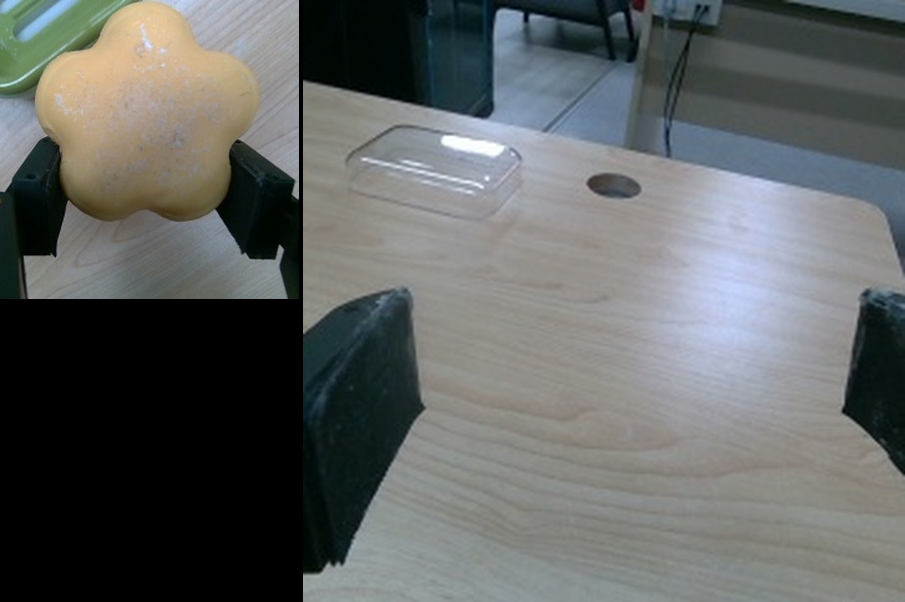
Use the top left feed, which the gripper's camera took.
what depth is the orange flower-shaped soap located at (146, 112) at
It's roughly 0.074 metres from the lens.

Looking at this photo, what's the depth of point (242, 90)?
0.080 metres or so.

Point (233, 116) is less than 0.11 metres from camera, true? True or false?
true

quick q: point (279, 156) under 0.073 metres from the cam? True or false?
false

distance camera point (82, 114)
Point (82, 114) sits about 0.073 metres away.

